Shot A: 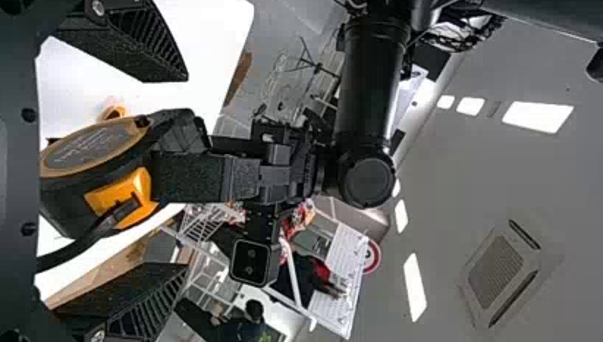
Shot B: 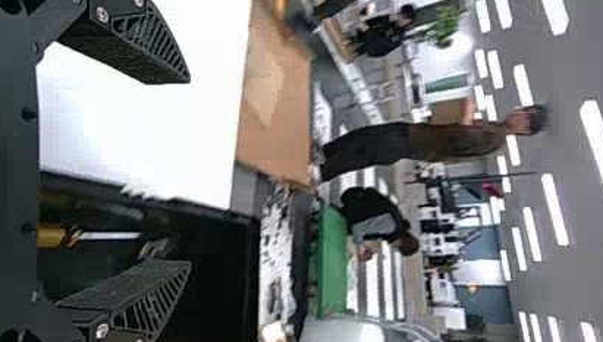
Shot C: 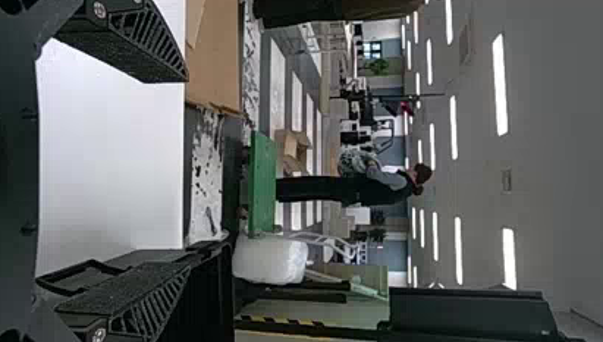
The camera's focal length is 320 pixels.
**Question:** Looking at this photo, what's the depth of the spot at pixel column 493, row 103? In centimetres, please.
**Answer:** approx. 431 cm

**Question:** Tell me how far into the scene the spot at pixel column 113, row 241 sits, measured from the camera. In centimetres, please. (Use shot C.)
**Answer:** approx. 44 cm

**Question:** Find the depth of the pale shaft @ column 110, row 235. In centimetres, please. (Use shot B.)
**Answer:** approx. 40 cm

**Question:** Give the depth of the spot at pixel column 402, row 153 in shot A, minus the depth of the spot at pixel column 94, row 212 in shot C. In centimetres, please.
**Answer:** 746 cm

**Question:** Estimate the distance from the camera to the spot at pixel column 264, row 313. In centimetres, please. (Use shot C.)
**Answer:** approx. 246 cm

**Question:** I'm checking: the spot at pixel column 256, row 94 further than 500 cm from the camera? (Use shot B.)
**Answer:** nope

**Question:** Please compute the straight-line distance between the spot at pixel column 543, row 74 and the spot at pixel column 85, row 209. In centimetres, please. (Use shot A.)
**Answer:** approx. 488 cm

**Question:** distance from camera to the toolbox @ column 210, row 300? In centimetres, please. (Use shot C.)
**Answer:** approx. 47 cm

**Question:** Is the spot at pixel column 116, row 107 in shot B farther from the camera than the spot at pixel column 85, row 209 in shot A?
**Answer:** yep

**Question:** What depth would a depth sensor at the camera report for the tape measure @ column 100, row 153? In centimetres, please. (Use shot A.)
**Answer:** approx. 16 cm

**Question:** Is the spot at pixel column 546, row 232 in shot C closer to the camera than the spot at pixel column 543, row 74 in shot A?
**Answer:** yep

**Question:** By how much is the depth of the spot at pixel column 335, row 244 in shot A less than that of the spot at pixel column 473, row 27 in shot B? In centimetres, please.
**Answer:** 727 cm

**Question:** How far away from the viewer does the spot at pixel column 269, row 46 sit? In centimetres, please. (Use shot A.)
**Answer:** approx. 317 cm

